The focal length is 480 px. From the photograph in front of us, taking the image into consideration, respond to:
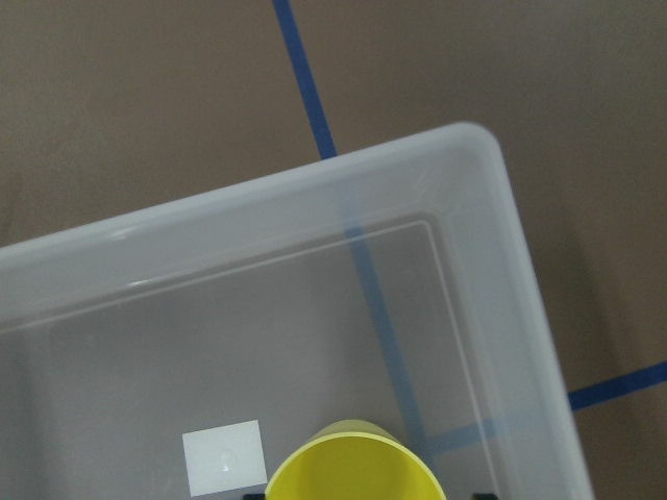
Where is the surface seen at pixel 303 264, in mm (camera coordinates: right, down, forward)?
(-20, 8, 325)

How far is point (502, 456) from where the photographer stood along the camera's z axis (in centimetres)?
30.9

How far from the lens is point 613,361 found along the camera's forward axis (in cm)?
31.6

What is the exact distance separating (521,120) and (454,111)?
0.152ft

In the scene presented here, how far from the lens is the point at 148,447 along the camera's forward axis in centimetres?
32.5

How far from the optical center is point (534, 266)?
0.326m

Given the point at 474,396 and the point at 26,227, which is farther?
the point at 26,227

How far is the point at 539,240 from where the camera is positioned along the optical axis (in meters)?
0.328

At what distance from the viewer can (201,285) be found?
328 millimetres

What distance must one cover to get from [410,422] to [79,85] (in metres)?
0.339

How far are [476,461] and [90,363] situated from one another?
26.7 centimetres

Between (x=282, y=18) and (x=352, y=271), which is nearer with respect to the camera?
(x=352, y=271)

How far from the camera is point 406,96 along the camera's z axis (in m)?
0.345

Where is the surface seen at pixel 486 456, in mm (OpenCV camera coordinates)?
(98, 132, 313)

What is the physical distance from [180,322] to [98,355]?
0.202 feet

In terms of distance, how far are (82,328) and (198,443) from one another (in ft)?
0.366

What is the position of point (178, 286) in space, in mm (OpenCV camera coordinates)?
(-105, 23, 329)

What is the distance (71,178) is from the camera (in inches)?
13.89

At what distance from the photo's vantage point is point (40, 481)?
12.76 inches

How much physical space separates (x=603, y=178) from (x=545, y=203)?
43 mm

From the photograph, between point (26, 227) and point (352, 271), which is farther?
point (26, 227)
